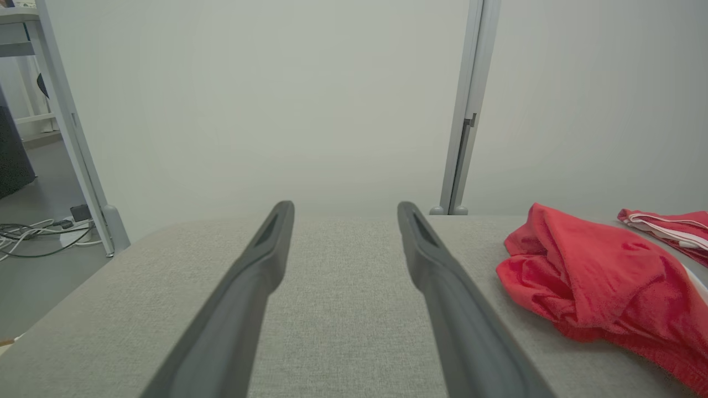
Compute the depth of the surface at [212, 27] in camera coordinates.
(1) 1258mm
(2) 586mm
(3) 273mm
2
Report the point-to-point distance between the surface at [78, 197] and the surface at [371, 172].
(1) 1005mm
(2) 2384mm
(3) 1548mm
3
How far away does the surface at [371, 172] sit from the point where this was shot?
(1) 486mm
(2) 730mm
2
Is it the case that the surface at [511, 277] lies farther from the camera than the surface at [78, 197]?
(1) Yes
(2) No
2
